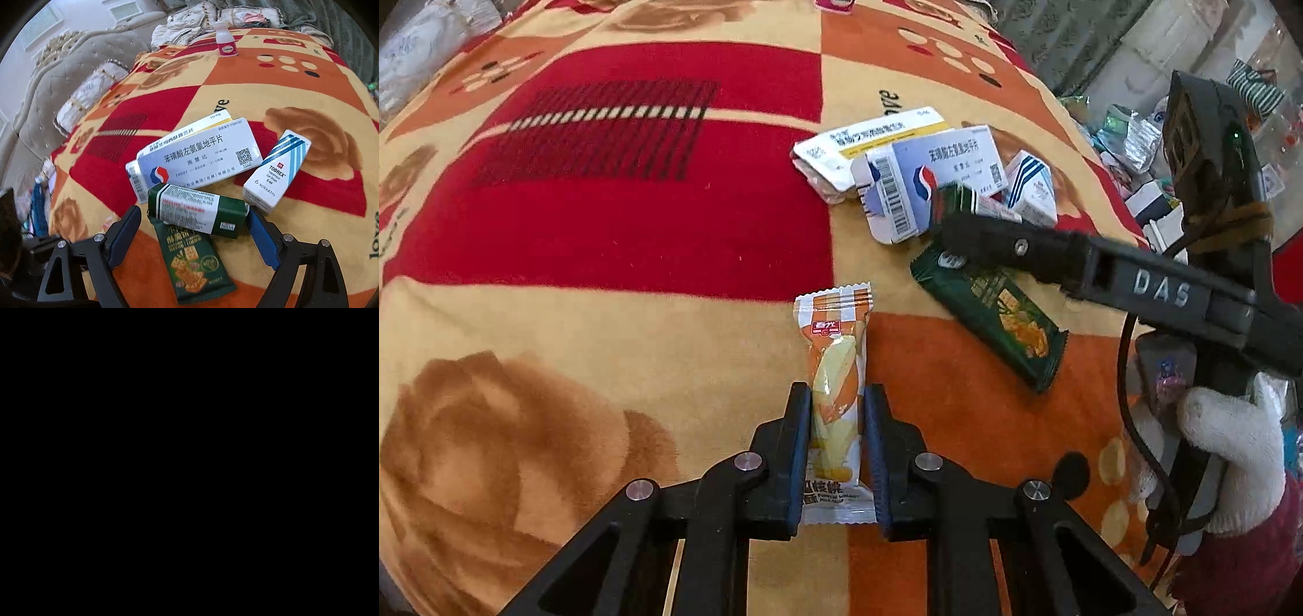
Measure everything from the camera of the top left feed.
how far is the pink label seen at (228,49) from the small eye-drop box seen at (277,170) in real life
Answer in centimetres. roughly 35.7 cm
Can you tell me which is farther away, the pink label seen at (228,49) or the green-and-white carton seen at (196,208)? That's the pink label.
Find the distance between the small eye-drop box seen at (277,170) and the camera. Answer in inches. The camera is 3.7 in from the small eye-drop box seen at (277,170).
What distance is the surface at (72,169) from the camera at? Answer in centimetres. 28.9 cm, roughly.
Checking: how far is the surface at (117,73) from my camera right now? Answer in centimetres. The camera is 77.9 cm from the surface at (117,73).
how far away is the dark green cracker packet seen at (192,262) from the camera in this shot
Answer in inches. Depth: 3.9 in.
